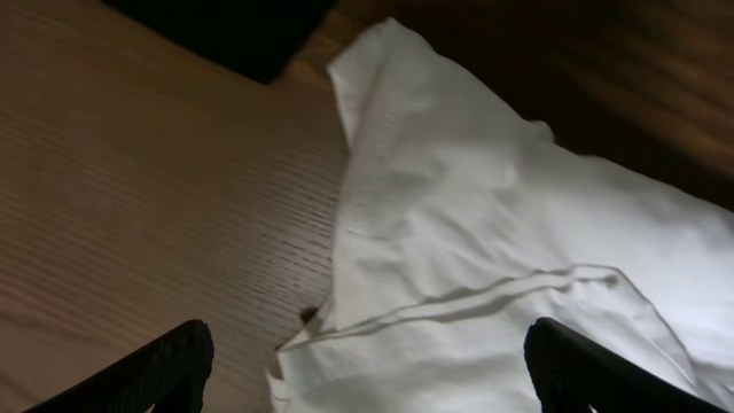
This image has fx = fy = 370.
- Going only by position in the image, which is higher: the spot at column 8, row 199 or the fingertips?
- The spot at column 8, row 199.
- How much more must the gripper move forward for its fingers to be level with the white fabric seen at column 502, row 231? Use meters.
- 0.069 m.
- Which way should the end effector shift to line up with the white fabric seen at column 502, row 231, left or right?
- Right.
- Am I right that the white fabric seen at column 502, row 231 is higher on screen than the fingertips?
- Yes.
